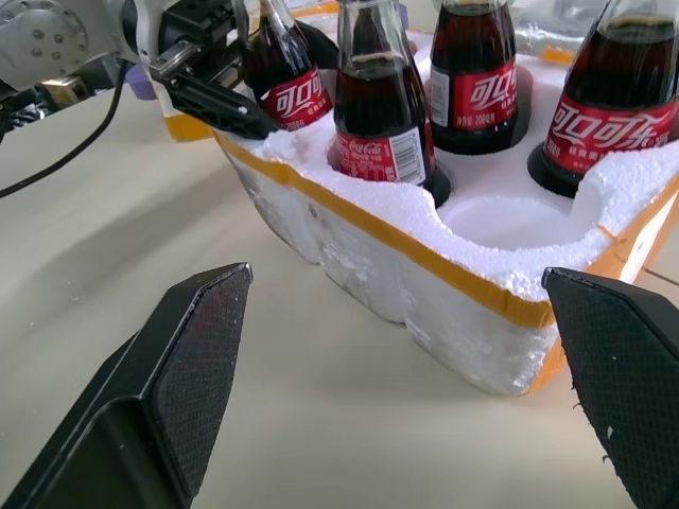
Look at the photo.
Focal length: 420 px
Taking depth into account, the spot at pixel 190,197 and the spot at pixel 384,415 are 0.28 metres apart.
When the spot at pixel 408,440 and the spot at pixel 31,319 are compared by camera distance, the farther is the spot at pixel 31,319.
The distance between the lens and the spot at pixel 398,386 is 0.23 metres.
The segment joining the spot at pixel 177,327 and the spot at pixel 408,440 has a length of 0.18 metres.
